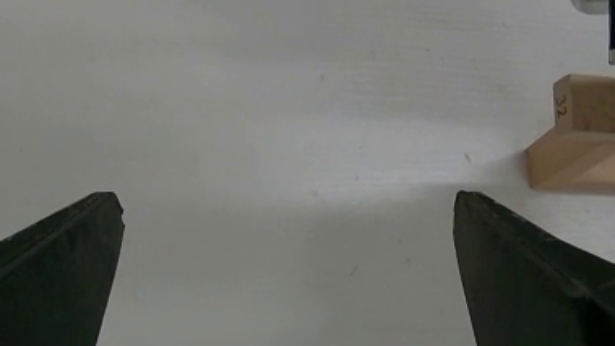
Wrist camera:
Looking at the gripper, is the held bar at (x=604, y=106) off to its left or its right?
Pretty sure it's right.
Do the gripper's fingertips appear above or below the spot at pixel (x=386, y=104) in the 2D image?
The gripper's fingertips appear below the spot at pixel (x=386, y=104) in the 2D image.
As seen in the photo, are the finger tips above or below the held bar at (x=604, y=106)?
In the photo, the finger tips are below the held bar at (x=604, y=106).
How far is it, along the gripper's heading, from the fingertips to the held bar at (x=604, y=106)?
Still 10.1 centimeters.
